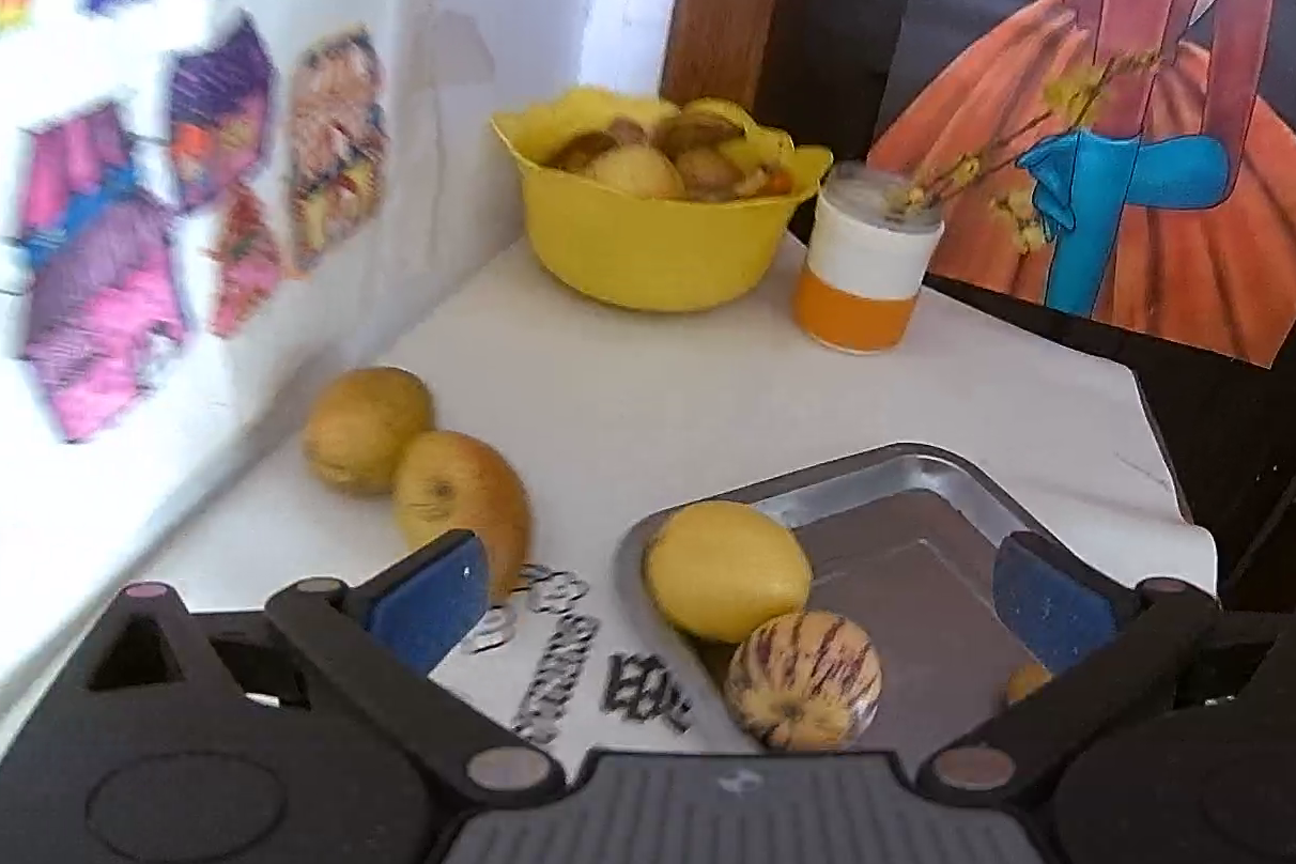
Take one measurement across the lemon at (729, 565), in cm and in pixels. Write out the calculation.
Real size: about 6.0 cm
Endpoints: (651, 606), (793, 533)
Size in the image = sqrt((793 - 651)^2 + (606 - 533)^2) = 160 px
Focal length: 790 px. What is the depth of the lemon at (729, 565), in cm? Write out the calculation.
Depth = focal length * real size / size in the image = 790 * 6.0 / 160 = 29.6 cm
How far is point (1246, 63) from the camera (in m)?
0.684
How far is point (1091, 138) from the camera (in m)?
0.757
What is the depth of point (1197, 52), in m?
0.692
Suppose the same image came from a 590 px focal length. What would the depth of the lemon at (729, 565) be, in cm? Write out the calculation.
Depth = focal length * real size / size in the image = 590 * 6.0 / 160 = 22.1 cm
